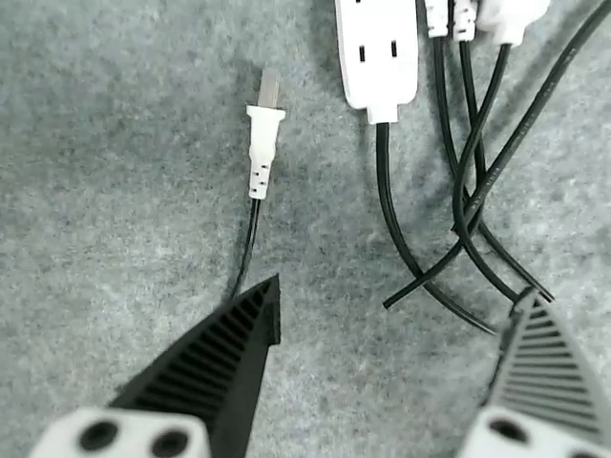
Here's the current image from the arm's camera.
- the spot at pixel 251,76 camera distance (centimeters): 18.4
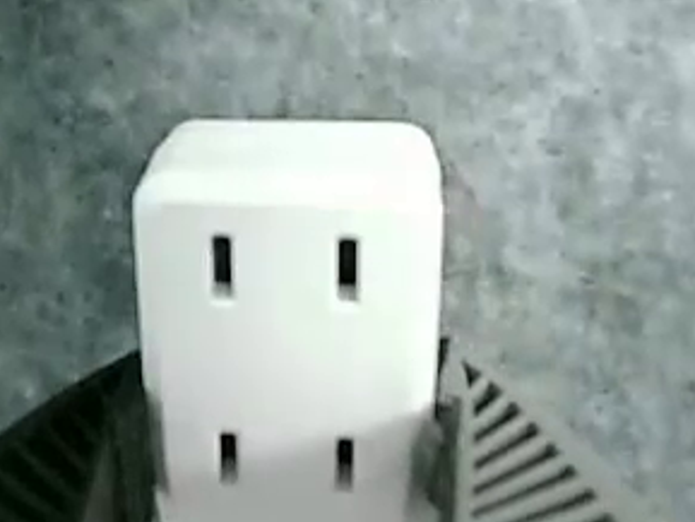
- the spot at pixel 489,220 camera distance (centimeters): 11.0
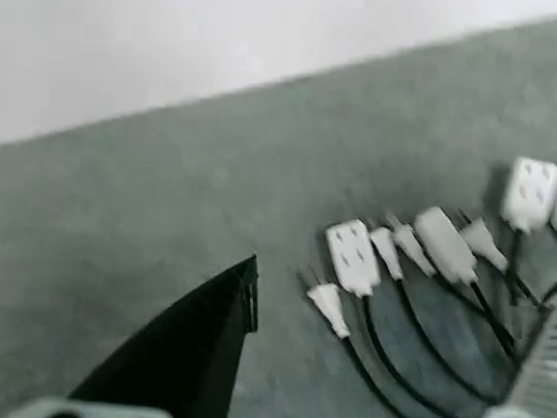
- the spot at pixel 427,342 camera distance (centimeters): 32.7
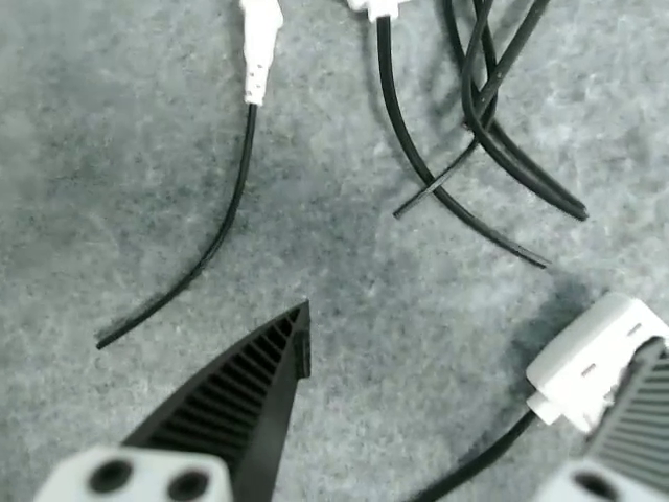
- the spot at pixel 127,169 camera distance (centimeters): 20.1
